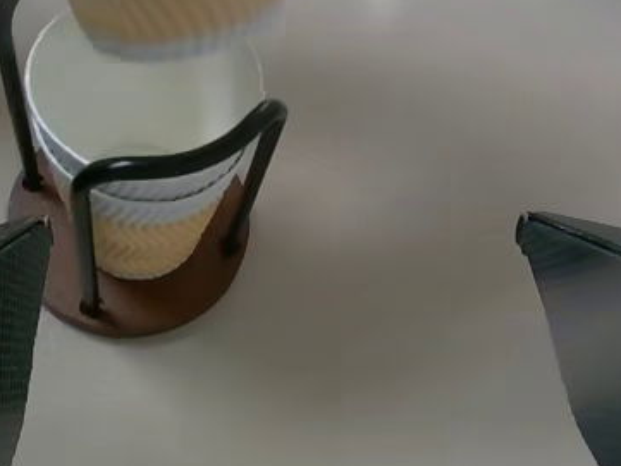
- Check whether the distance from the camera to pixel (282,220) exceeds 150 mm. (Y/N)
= Y.
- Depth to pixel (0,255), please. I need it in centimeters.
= 8.0
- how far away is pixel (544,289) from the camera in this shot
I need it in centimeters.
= 10.3
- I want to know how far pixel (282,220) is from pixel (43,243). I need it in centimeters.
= 22.2
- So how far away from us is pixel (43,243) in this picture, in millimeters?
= 97
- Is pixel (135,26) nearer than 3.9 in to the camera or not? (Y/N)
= N.
